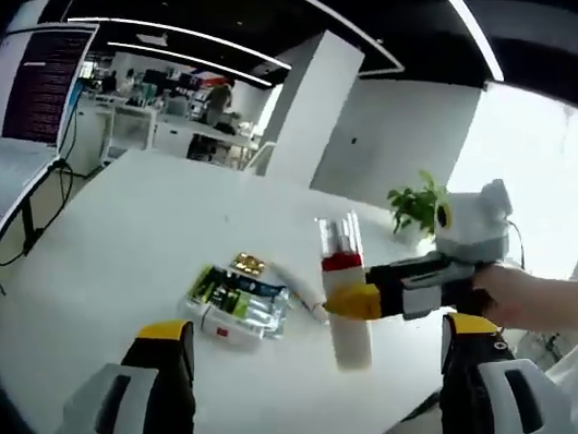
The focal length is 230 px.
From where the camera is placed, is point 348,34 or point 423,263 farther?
point 348,34

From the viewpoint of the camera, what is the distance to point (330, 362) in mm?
292

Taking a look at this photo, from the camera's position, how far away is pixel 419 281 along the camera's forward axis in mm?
162

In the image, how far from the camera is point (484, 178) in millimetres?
1797

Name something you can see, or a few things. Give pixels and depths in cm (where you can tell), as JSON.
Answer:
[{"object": "white bottle", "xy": [351, 346], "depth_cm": 18.5}, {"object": "laptop", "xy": [8, 181]}, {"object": "white table", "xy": [105, 246]}, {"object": "potted plant", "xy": [416, 207], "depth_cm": 97.4}]

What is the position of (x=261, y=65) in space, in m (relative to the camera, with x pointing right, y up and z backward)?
(-0.825, 3.838, -5.000)

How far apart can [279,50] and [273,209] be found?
14.908 ft

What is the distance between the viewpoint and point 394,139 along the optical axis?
9.220 ft

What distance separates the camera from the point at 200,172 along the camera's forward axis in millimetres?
937

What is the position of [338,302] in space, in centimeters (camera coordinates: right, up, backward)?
(3.9, -7.0, -17.8)

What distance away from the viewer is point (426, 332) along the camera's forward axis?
40.8 cm

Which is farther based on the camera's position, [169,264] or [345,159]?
[345,159]

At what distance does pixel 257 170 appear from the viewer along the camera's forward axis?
3.019 m

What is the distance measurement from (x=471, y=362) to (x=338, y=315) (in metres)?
0.137

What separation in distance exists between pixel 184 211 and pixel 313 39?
10.372 ft

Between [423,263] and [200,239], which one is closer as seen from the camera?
[423,263]

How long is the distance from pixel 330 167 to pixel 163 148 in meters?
2.636

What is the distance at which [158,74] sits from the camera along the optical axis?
384.3 centimetres
